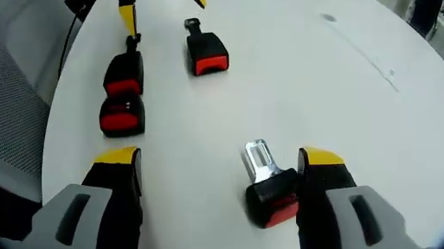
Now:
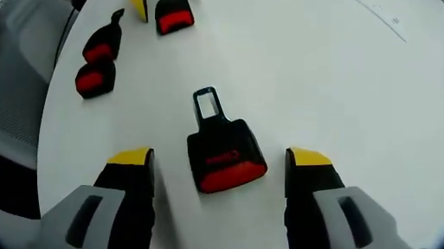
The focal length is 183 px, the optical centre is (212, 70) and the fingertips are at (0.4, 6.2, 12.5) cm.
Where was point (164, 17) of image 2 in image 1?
[201, 59]
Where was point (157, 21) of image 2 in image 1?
[188, 60]
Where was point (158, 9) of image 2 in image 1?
[190, 47]
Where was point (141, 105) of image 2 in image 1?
[183, 153]
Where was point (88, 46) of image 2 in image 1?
[109, 77]
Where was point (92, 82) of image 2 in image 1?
[123, 123]
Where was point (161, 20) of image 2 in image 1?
[197, 62]
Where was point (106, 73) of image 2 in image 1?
[138, 115]
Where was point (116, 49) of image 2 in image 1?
[141, 84]
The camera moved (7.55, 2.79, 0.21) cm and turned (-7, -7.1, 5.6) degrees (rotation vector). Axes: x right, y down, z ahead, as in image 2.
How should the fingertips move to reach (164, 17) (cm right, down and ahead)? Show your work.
In image 1: (201, 59)
Lens distortion: small
Without the rotation = (201, 59) rotated by (7, 7.1, -5.6) degrees = (222, 36)
Disparity in x = 222 − 164 = 58 px
Pixels from centre = 222 − 212 = 10 px
Depth = (focal length × move right − pixels from centre × move ahead) / disparity = (183 × 7.55 − 10 × 0.21) / 58 = (1381.65 − 2.1) / 58 = 1379.55 / 58 = 23.8 cm
Right of the camera ≈ -6.5 cm
Down from the camera ≈ -7.3 cm
From the fingertips = (right, down, depth) − fingertips = (-6.5, -7.3, 23.8) − (0.4, 6.2, 12.5) = (-6.9, -13.5, 11.3) cm
Between the fingers? no
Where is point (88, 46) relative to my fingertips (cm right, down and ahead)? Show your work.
In image 1: (109, 77)
Lens distortion: too large to triangulate
Depth ≈ 21.8 cm
Right of the camera ≈ -17.7 cm
Down from the camera ≈ -3.5 cm
From the fingertips = (right, down, depth) − fingertips = (-17.7, -3.5, 21.8) − (0.4, 6.2, 12.5) = (-18.1, -9.7, 9.3) cm
Between the fingers? no
